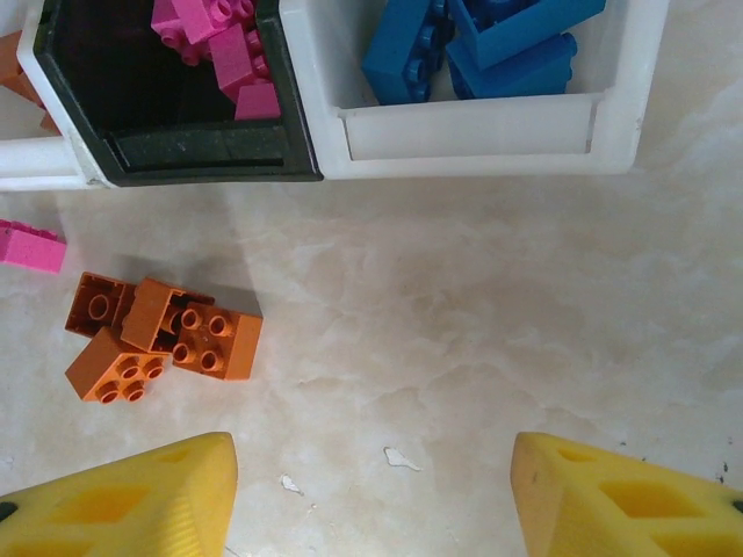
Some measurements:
direction to move the blue lego at <403, 57> to reach the black container at <151, 115>, left or right: left
Which way the blue lego at <403, 57> moves to reach the orange brick at <217, 339>, left or right in the image: left.
Vertical direction in the photo, the black container at <151, 115> to the orange brick at <217, 339>: down.
